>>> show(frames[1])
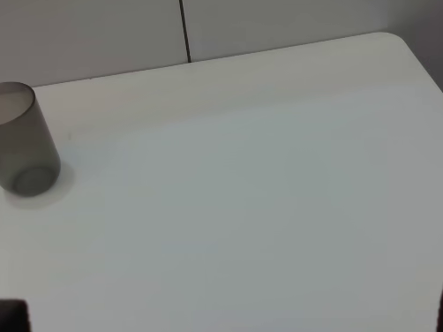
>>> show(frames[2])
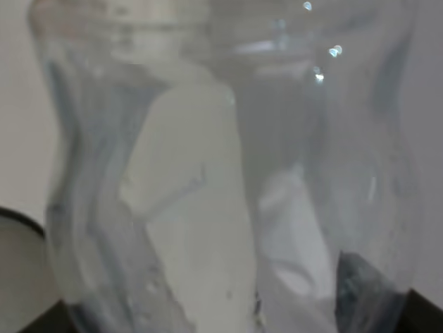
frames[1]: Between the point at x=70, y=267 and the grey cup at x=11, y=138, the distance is 13 cm.
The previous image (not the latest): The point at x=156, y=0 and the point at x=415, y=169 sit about 35 cm from each other.
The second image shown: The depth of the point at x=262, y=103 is 25 cm.
